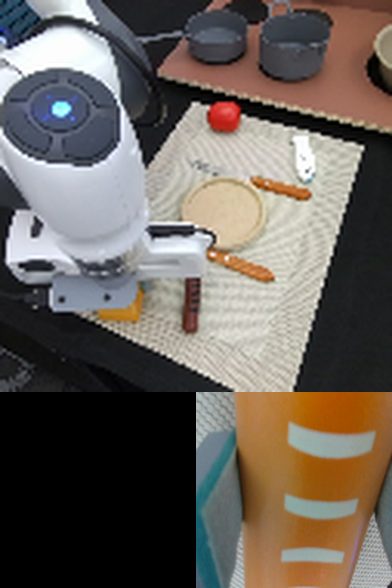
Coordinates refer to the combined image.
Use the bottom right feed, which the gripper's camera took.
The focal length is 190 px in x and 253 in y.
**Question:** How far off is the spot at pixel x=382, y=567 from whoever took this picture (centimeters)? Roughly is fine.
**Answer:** 11 cm.

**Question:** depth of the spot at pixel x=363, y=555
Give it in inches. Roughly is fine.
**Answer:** 4 in.

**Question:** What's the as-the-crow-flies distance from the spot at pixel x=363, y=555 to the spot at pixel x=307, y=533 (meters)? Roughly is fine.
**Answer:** 0.06 m.

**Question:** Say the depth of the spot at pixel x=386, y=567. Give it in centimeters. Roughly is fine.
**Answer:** 11 cm.

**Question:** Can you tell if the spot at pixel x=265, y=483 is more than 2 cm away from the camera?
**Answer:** Yes.

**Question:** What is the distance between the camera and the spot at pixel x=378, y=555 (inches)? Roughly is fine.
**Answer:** 4 in.

